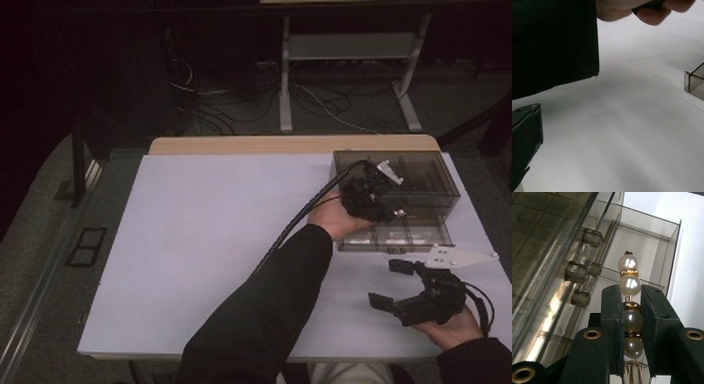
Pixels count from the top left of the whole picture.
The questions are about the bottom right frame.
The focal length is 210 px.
The pearl earring near <629, 287> has a depth from the camera of 3.8 inches.
Between the surface at <644, 304> and the surface at <642, 258>, the greater distance from the camera belongs to the surface at <642, 258>.
As for the open drawer near <648, 242> and the surface at <592, 216>, the farther away is the open drawer near <648, 242>.
